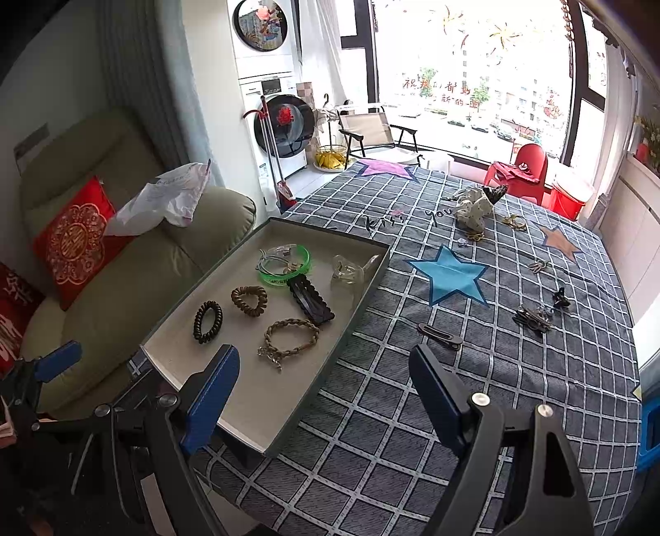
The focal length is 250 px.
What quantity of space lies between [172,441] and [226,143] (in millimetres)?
1226

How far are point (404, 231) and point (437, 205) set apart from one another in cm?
13.6

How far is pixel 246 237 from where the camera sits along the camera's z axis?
1.251 feet

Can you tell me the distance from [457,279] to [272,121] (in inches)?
65.92

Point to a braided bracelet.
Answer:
(291, 335)

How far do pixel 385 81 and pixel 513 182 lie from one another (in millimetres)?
1343

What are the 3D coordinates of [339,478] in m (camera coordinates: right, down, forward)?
(0.015, 0.174, 0.174)

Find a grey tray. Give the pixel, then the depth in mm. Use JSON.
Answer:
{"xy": [247, 403], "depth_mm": 230}

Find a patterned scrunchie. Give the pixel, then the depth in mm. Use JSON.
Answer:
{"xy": [478, 206], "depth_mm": 372}

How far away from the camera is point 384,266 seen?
332mm

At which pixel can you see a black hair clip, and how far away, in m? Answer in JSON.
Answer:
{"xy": [310, 299], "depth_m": 0.311}

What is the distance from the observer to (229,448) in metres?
0.196

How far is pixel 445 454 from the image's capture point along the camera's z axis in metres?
0.175

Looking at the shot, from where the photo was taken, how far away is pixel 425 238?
1.285ft

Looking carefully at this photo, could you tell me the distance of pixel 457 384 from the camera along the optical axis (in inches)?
3.07

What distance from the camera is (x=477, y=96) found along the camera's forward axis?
1312mm

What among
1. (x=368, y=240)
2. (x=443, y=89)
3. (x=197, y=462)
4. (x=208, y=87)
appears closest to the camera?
(x=197, y=462)

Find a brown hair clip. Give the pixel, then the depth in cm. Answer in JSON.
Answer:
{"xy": [439, 336], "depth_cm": 26.2}

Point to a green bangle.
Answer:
[286,265]

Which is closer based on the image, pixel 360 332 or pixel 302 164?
pixel 360 332

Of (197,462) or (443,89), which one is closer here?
(197,462)

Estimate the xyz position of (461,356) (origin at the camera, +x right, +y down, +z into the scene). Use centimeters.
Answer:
(15.3, 8.3, 24.2)

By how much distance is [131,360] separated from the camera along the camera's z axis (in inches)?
10.66
